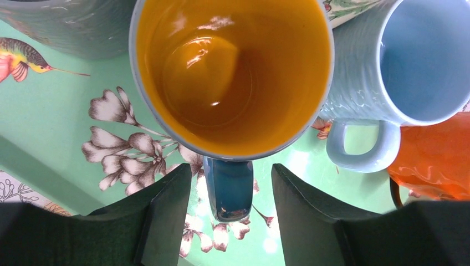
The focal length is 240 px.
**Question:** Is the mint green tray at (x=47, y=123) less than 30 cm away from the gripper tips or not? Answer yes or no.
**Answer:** yes

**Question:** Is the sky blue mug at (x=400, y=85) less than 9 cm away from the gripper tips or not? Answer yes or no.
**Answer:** no

